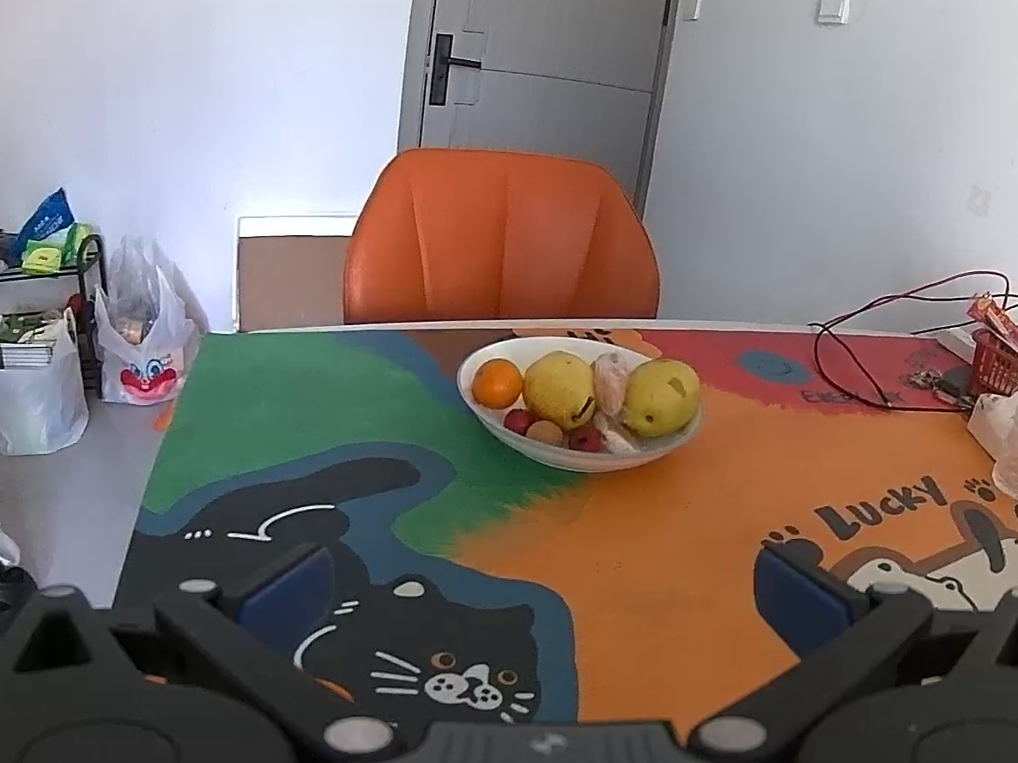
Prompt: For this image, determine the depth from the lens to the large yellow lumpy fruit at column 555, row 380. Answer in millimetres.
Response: 491 millimetres

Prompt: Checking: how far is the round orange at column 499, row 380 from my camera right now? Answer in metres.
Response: 0.504 metres

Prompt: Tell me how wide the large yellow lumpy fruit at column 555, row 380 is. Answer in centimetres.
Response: 5.4 centimetres

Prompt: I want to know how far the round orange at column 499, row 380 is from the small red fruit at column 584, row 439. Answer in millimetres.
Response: 83 millimetres

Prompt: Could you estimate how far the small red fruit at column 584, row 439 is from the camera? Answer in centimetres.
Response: 48.1 centimetres

